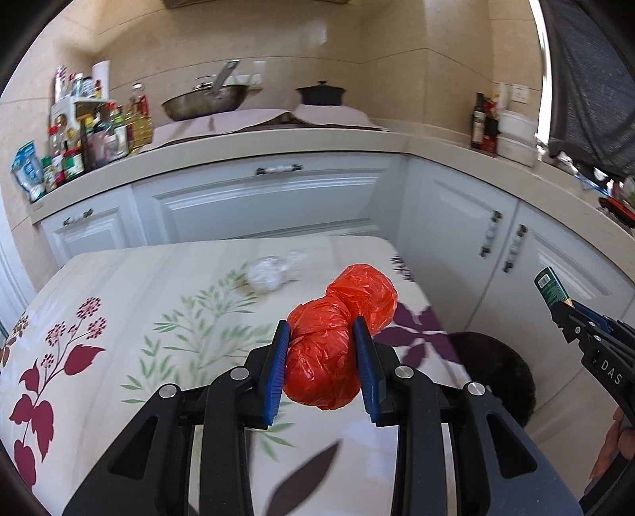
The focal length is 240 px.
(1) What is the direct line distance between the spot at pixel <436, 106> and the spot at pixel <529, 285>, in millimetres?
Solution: ~681 mm
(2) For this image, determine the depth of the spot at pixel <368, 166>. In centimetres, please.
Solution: ~65.6 cm
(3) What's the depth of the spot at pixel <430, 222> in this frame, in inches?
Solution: ~26.2 in
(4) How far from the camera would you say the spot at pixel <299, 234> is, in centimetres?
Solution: ~70.4 cm
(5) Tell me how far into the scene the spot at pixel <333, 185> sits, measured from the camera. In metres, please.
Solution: ~0.653 m
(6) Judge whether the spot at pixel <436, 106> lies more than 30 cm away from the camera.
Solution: Yes
